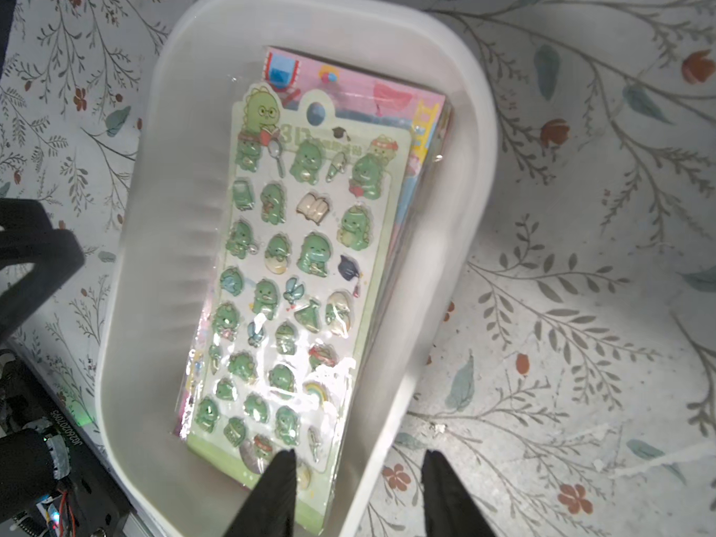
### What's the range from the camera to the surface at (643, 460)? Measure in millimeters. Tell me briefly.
The camera is 153 millimeters from the surface at (643, 460).

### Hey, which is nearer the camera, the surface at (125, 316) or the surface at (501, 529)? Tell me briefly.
The surface at (501, 529) is nearer.

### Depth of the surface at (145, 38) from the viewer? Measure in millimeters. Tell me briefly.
I'd say 262 millimeters.

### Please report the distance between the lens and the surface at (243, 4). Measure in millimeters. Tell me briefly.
The surface at (243, 4) sits about 151 millimeters away.

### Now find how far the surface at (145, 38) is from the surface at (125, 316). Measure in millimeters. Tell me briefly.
Around 197 millimeters.

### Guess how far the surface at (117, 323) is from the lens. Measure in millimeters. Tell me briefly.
Depth: 193 millimeters.

